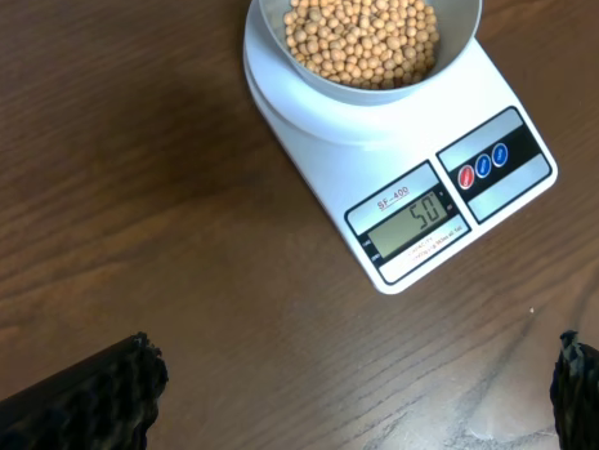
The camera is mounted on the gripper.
**How far away from the fingertips is the scale located at (x=423, y=166)? Measure in millimetres.**
194 millimeters.

**Along the gripper's axis, how far is the display located at (x=423, y=215) ahead of the jaws? Measure in millimetres.**
174 millimeters.

**Looking at the gripper, is the display located at (x=423, y=215) off to its left or its right?**
Right.

